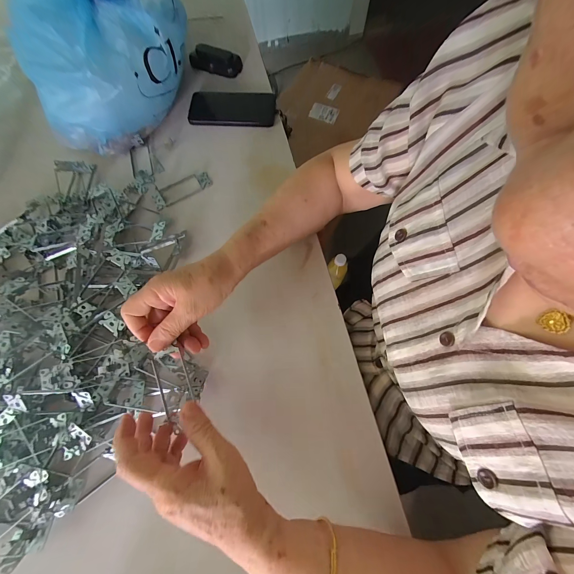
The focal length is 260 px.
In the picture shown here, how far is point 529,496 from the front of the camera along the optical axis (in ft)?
0.57

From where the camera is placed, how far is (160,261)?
41.2 centimetres

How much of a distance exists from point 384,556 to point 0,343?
21.05 inches

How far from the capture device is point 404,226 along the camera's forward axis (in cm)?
26.9

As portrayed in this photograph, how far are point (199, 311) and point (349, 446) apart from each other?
255 mm

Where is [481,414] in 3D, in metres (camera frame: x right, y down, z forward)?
(0.148, 0.097, 0.200)

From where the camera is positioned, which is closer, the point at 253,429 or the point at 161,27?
the point at 253,429

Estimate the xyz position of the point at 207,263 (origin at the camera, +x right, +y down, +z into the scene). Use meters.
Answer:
(-0.091, -0.026, 0.299)

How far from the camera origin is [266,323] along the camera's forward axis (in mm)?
396

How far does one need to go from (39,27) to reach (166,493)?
0.63 metres

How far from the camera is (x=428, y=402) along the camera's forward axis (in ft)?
0.78

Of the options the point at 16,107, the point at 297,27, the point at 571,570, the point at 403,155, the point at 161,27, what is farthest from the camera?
the point at 297,27

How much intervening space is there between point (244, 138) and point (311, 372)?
43.2 cm

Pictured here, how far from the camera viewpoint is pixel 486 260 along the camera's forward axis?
212 millimetres

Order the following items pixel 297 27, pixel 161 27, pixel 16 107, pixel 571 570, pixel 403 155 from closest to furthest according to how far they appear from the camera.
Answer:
pixel 571 570
pixel 403 155
pixel 161 27
pixel 16 107
pixel 297 27

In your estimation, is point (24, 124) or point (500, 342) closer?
point (500, 342)

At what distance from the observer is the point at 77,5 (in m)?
0.40

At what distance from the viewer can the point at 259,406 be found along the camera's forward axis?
354 mm

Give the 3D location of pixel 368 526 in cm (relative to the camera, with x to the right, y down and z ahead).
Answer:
(9.1, 26.9, 29.3)

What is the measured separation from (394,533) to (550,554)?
155 mm

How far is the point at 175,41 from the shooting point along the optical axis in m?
0.42

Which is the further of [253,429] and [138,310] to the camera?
[253,429]

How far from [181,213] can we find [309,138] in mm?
715
